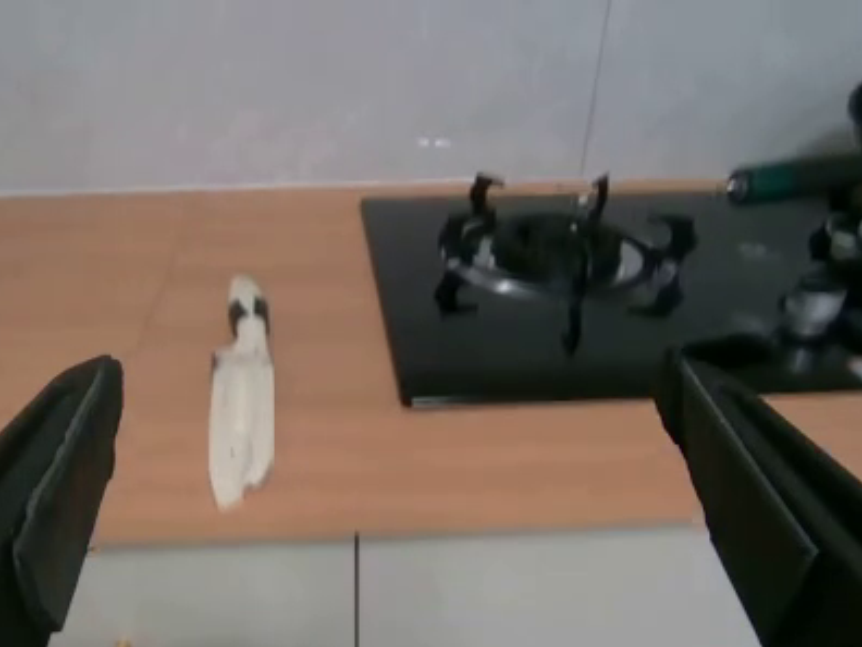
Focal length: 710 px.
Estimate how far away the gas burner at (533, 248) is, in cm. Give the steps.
Physical span ≈ 21.6 cm
Opposite edges: (446, 221), (679, 294)
Apparent span = √((679 − 446)² + (294 − 221)²) = 244 px
Distance from the camera = focal length × physical span / apparent span = 710 × 21.6 / 244 = 62.9 cm
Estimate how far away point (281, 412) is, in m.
0.468
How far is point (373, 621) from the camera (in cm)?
45.0
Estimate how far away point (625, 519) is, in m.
0.392
